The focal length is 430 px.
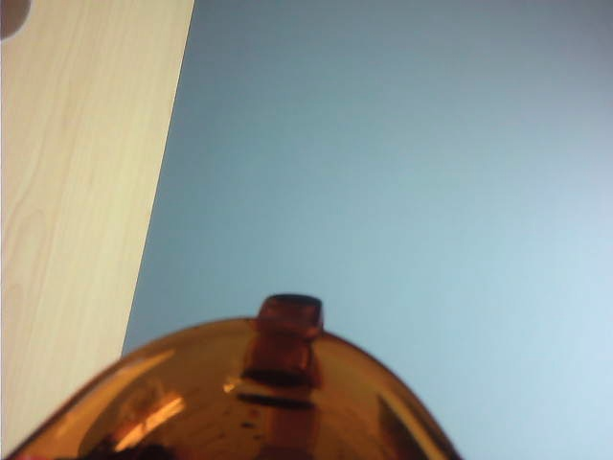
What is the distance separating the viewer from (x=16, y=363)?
371 mm

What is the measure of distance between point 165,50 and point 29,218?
1.079 ft

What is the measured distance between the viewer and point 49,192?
0.398 meters

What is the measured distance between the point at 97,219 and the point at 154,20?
279mm

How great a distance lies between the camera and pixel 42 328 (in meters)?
0.400

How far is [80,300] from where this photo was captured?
45.1 centimetres

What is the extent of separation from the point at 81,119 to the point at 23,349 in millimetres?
222

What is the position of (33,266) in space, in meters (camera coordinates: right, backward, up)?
(-0.244, -0.383, -0.033)

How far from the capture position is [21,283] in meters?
0.372

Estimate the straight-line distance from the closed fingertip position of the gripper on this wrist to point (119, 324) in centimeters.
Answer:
49.1

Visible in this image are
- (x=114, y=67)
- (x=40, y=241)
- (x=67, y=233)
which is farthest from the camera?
(x=114, y=67)

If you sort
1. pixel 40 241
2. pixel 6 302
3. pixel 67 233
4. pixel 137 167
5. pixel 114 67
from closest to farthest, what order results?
pixel 6 302 → pixel 40 241 → pixel 67 233 → pixel 114 67 → pixel 137 167

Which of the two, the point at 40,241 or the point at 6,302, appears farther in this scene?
the point at 40,241

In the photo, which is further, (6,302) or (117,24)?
(117,24)

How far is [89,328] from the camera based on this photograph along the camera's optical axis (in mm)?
469

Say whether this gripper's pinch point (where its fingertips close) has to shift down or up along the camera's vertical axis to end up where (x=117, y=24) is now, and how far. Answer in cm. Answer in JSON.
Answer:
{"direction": "up", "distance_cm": 26.5}

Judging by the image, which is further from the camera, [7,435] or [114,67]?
[114,67]

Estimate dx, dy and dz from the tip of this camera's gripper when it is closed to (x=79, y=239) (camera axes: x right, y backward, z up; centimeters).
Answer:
(-22.7, -34.8, 2.7)

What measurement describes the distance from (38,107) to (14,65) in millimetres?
39

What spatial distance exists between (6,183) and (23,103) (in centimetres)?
6.9

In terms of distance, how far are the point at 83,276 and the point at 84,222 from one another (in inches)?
2.20

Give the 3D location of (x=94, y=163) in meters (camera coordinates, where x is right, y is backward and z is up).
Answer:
(-0.229, -0.460, 0.069)

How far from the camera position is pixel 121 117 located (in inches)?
19.85

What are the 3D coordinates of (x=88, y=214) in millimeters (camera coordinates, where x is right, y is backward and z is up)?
(-233, -456, 15)

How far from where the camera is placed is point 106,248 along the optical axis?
0.490 m

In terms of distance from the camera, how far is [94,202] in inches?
18.26
